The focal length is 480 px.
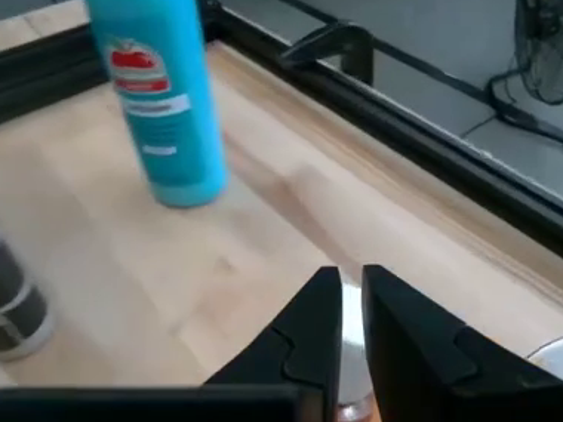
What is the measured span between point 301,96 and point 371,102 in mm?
62

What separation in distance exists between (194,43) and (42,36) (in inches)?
12.33

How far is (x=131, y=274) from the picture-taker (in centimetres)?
27.0

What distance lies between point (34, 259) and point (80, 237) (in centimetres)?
2.7

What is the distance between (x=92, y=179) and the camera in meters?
0.328

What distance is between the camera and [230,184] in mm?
315

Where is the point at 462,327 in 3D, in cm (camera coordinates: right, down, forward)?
(2.8, 1.8, 7.3)

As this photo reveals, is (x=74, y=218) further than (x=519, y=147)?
No

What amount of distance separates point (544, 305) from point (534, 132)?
5.364 feet

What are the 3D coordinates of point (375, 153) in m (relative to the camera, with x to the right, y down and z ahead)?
(0.065, -0.040, 0.327)

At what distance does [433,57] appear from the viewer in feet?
6.605

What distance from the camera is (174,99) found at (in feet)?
0.810

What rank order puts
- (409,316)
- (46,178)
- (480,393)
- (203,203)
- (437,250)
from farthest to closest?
(46,178), (203,203), (437,250), (409,316), (480,393)

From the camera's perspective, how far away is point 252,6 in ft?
8.010

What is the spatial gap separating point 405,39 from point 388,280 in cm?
225.7

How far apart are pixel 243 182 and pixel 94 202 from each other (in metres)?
0.095

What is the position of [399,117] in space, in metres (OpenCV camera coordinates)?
(0.082, -0.065, 0.328)

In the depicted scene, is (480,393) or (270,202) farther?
(270,202)

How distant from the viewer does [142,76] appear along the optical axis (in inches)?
9.24

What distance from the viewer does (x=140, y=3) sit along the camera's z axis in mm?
211

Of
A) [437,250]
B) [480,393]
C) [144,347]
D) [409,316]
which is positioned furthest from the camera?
[437,250]

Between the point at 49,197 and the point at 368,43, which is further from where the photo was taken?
the point at 368,43

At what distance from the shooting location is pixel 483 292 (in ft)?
0.806
